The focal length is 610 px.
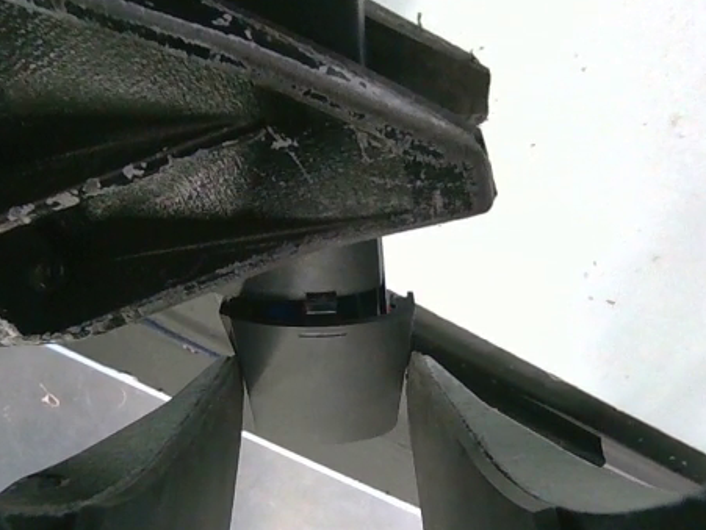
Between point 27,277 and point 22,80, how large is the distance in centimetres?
3.2

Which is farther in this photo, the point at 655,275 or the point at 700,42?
the point at 655,275

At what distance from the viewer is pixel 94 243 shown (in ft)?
0.323

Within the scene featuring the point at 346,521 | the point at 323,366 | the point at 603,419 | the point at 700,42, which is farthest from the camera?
the point at 346,521

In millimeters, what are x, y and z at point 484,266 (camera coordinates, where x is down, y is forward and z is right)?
(1, 288, 61)

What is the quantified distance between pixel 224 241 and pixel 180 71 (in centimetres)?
2.9

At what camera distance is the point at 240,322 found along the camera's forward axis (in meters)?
0.136

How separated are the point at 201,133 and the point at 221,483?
0.224ft

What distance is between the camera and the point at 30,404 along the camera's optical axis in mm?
430

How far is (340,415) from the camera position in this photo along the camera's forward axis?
5.94 inches

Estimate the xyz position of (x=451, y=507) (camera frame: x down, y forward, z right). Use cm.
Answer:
(3.8, 9.6, 1.6)

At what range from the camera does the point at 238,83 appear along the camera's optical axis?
3.08 inches

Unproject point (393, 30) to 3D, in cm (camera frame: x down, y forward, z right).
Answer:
(-3.7, 9.8, 0.6)

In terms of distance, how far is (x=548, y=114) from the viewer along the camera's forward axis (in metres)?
0.236

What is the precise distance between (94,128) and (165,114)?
0.011 m

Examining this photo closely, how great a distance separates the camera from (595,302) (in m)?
0.291

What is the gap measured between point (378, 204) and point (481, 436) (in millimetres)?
38

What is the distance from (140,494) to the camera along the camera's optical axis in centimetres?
6.7

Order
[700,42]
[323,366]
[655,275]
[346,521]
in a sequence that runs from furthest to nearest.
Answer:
[346,521] → [655,275] → [700,42] → [323,366]

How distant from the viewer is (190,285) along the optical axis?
0.099m

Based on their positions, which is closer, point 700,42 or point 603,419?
point 700,42

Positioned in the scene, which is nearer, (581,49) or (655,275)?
(581,49)

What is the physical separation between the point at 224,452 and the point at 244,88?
0.236 ft
